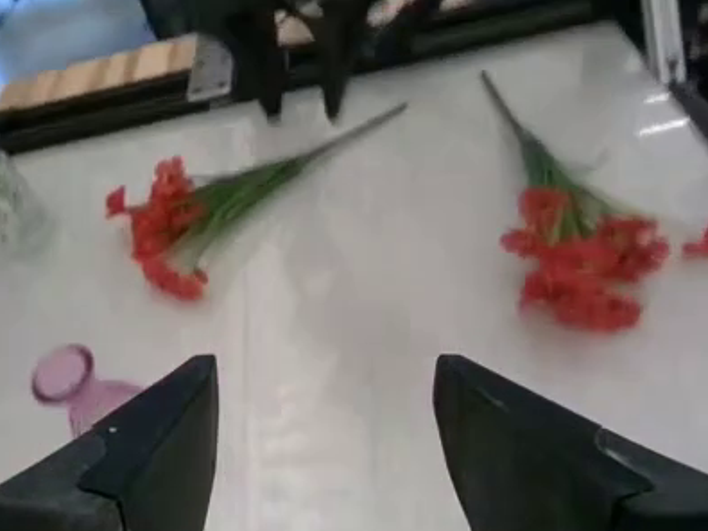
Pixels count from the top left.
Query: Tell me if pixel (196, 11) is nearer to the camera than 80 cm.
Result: Yes.
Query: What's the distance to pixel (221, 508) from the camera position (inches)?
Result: 14.0 in.
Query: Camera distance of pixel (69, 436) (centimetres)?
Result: 40.3 cm.
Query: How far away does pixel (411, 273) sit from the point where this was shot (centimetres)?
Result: 45.6 cm.
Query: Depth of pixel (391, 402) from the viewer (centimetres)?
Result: 39.0 cm.
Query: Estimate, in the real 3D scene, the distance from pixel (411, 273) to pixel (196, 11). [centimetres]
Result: 23.9 cm.
